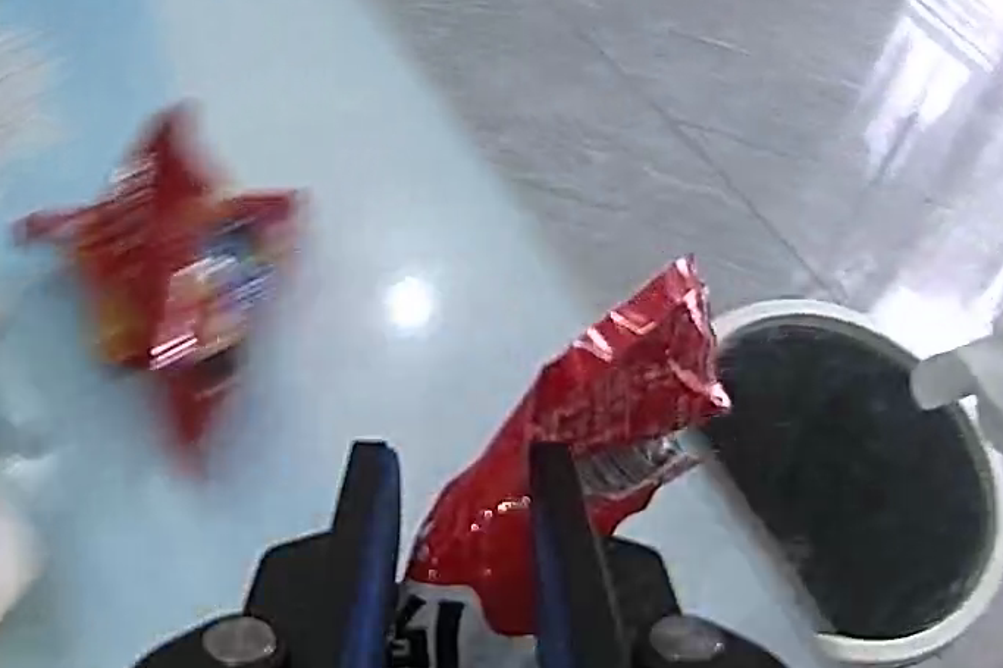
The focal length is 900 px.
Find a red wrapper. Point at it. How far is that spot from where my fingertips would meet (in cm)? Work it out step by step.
Where the fingertips would meet: at (462, 466), depth ≈ 13.1 cm
Red wrapper: at (635, 379), depth ≈ 11.8 cm
Forward = object depth − fingertip depth = 11.8 − 13.1 = -1.3 cm
Right of the fingertips ≈ 2.3 cm
Down from the fingertips ≈ -1.5 cm
Distance = √(forward² + right² + down²) = √((-1.3)² + 2.3² + (-1.5)²) = 3.0 cm
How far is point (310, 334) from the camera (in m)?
0.251
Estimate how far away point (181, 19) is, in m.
0.339
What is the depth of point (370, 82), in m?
0.330
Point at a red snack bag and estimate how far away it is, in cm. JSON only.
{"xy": [178, 259], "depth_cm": 20.4}
